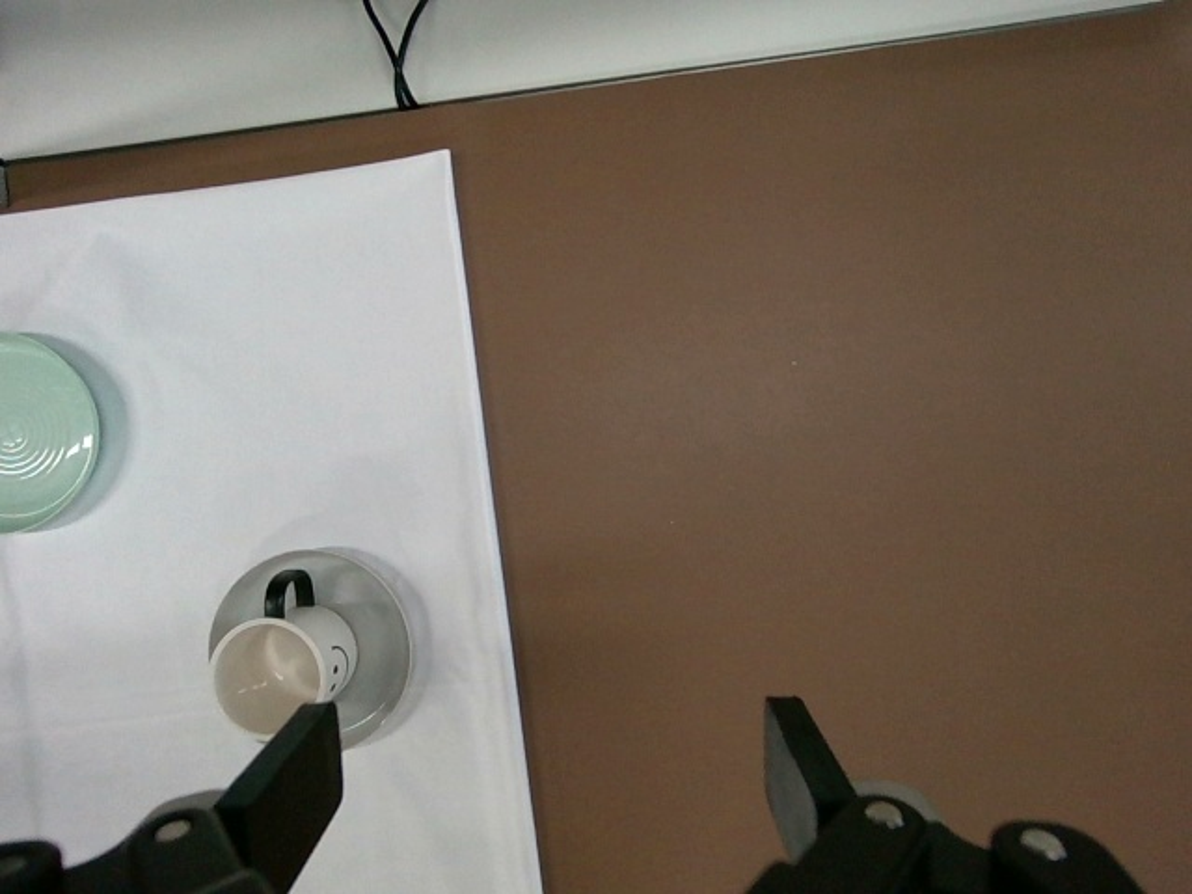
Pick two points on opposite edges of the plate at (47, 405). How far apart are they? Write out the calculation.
Real size ≈ 15.4 cm
Edges: (49, 349), (49, 518)
Size in the image = 518 - 349 = 169 px
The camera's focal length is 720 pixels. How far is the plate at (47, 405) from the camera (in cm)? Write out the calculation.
Distance = focal length · real size / size in the image = 720 · 15.4 / 169 = 65.6 cm
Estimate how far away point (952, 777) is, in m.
0.623
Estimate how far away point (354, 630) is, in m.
0.644
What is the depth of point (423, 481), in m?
0.651
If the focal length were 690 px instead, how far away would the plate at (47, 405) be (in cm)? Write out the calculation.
Distance = focal length · real size / size in the image = 690 · 15.4 / 169 = 62.9 cm
